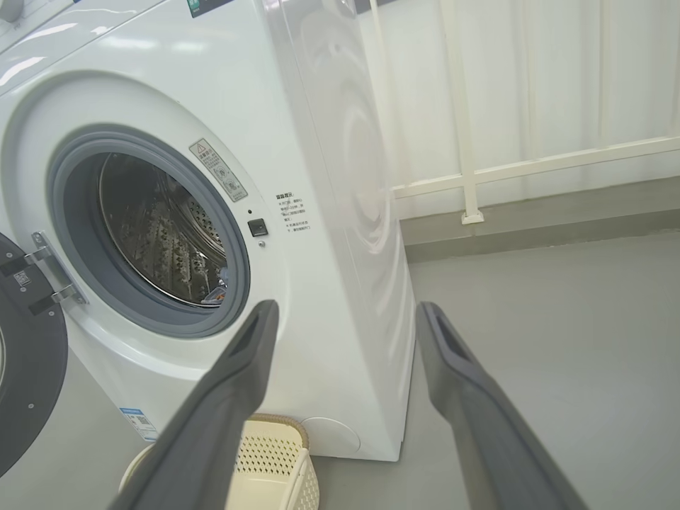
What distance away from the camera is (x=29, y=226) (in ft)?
1.851

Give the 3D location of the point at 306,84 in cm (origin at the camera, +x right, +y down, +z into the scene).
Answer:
(-3.7, -18.9, 40.2)

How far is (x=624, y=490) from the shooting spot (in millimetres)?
450

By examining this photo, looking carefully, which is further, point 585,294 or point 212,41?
point 585,294

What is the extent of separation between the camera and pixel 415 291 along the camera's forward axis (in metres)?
1.115

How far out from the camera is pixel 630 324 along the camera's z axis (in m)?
0.737

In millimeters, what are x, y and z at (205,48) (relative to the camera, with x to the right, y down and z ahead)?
(-132, -202, 354)

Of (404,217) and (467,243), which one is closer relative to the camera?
(467,243)

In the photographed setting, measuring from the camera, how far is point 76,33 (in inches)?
15.07

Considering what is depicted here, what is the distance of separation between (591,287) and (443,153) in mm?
652

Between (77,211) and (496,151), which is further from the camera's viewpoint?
(496,151)

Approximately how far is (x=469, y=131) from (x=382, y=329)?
91.2 cm

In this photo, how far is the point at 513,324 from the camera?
2.765 feet

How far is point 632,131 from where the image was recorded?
1.105m

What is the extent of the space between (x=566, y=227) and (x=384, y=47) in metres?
0.823

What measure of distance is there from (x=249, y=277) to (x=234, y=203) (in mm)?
109

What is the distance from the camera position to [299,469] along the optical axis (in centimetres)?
46.7
